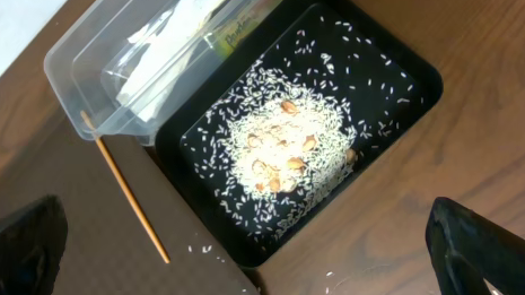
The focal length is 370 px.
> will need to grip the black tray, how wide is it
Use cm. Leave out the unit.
19.0
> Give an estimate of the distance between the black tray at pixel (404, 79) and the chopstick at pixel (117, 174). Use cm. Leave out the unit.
36.4
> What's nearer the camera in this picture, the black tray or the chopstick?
black tray
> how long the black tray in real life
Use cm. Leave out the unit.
28.8
